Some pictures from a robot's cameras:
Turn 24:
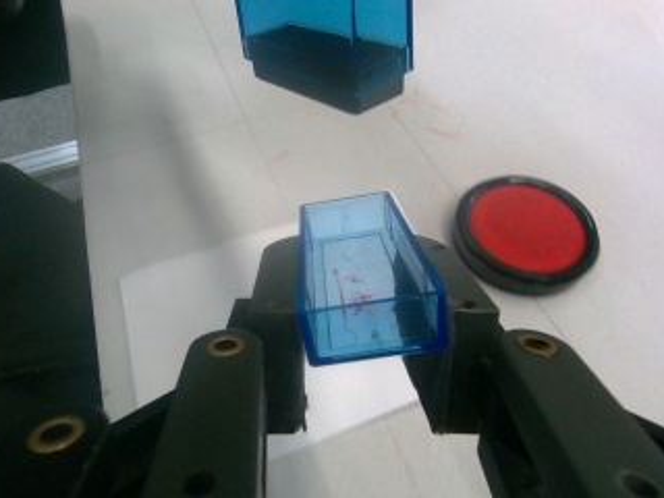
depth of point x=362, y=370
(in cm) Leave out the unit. 19.7
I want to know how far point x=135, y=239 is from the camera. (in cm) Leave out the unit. 23.5
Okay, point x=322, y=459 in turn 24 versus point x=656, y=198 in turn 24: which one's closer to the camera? point x=322, y=459 in turn 24
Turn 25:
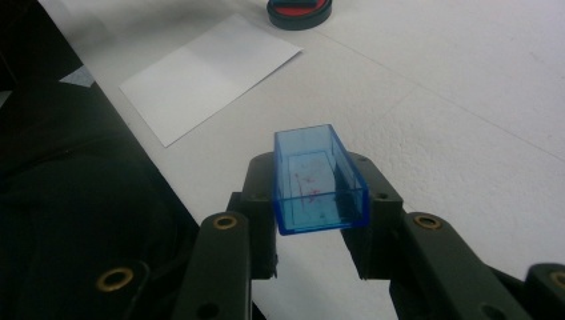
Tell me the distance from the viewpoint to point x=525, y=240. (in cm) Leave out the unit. 16.2
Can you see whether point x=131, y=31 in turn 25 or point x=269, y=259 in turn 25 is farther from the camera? point x=131, y=31 in turn 25
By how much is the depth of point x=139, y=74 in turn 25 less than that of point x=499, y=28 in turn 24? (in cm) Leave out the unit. 6.5
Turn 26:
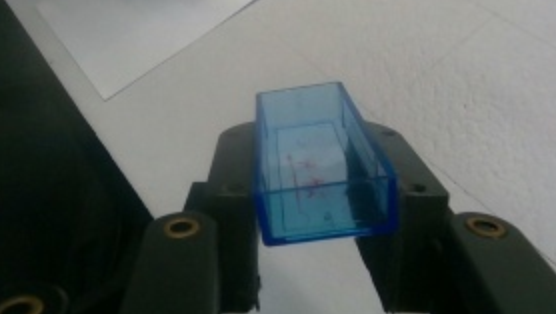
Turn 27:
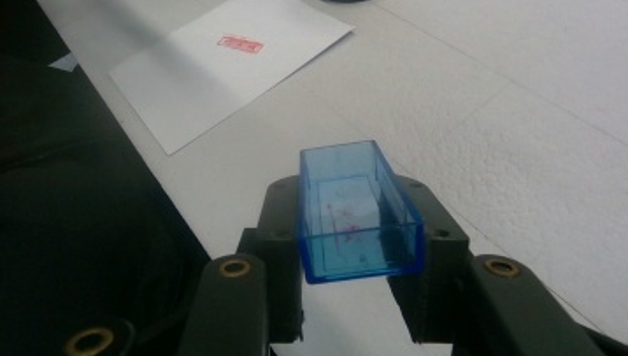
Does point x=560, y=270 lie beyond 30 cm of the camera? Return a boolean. false
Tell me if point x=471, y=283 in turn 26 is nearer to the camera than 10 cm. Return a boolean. true
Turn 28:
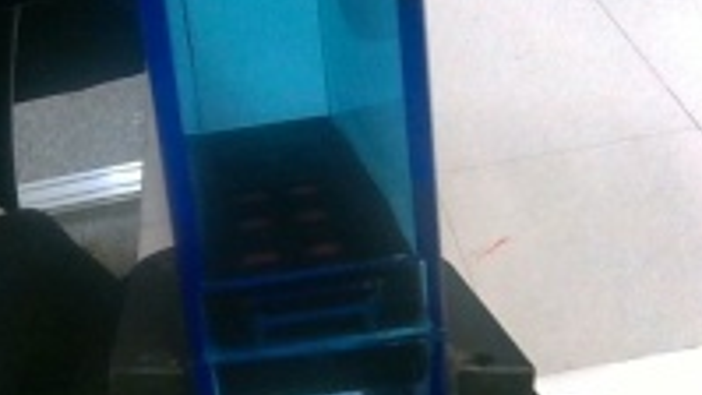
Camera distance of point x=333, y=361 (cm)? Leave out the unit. 7.6
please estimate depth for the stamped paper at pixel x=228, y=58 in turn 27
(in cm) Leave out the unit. 27.4
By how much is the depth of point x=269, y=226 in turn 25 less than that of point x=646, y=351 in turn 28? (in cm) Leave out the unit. 14.3
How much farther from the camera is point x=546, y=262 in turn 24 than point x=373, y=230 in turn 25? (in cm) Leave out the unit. 14.1
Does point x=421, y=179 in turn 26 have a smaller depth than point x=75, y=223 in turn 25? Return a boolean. true
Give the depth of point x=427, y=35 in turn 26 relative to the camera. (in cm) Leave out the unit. 22.5
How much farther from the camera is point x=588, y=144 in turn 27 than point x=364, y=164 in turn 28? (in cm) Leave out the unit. 11.9
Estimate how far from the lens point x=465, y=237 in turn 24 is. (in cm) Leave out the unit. 22.4
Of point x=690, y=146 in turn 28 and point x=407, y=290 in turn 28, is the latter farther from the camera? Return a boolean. false
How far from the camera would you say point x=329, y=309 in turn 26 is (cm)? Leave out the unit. 16.8
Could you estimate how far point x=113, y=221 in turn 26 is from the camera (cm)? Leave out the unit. 23.6
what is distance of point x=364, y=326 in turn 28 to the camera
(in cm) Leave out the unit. 7.6
